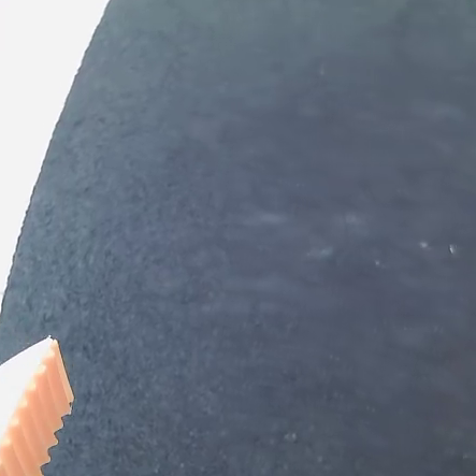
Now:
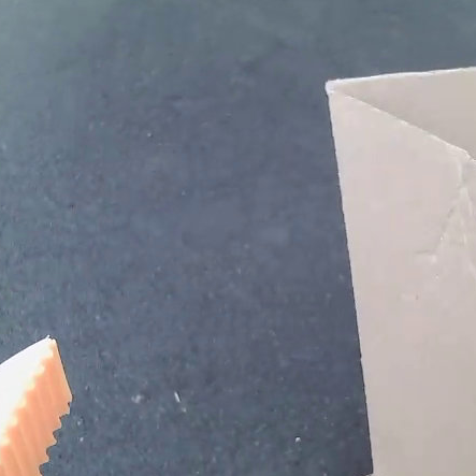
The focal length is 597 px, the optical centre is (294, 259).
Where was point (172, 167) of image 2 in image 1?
[452, 114]
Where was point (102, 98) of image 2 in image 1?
[398, 61]
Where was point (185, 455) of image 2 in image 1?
[454, 285]
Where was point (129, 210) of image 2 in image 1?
[423, 132]
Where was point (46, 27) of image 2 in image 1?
[346, 5]
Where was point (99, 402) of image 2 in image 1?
[396, 241]
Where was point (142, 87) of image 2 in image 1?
[427, 62]
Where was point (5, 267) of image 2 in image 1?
[327, 146]
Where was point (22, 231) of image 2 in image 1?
[341, 128]
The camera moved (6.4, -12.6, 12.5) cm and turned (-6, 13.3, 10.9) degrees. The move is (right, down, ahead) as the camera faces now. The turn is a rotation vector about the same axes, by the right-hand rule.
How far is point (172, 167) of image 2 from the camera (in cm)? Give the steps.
In image 1: (452, 114)
Lens distortion: too large to triangulate
Estimated depth ~ 33.4 cm
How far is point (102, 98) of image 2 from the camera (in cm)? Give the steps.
In image 1: (398, 61)
Lens distortion: too large to triangulate
Estimated depth ~ 35.4 cm
